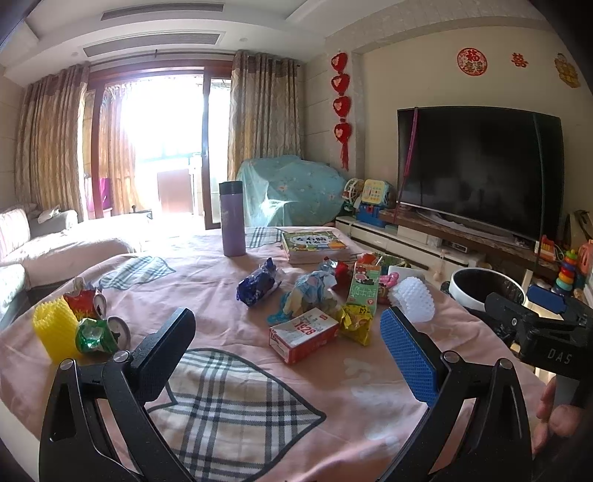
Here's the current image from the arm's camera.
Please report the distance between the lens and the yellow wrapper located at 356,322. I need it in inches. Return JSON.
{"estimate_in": 10.9}
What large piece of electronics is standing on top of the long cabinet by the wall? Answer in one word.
Television
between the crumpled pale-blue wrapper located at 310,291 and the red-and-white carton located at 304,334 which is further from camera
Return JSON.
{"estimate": "crumpled pale-blue wrapper"}
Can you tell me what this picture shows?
A bright living room with a table covered by a pink cloth, holding wrappers, small boxes, crushed cans and a purple bottle, with black gripper jaws in front and a large TV behind.
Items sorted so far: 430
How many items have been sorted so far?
So far, 430 items have been sorted.
